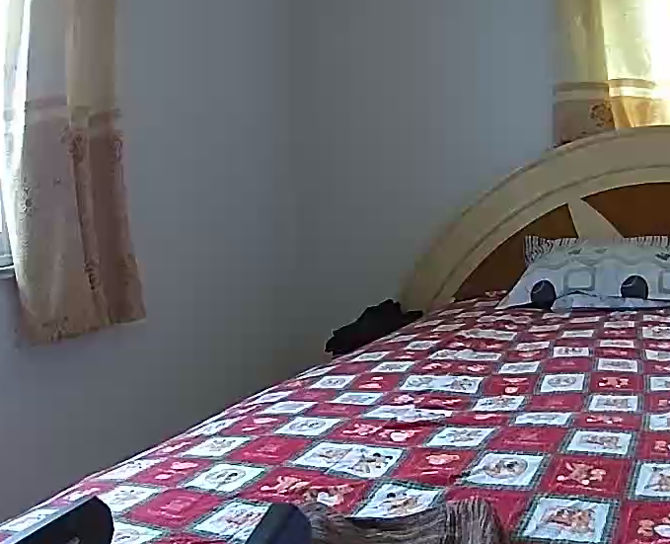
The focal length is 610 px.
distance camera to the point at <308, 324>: 251 centimetres
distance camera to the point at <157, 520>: 64 centimetres
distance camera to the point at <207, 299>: 207 centimetres
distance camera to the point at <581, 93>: 191 centimetres
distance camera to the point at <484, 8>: 211 centimetres
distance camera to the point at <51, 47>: 151 centimetres
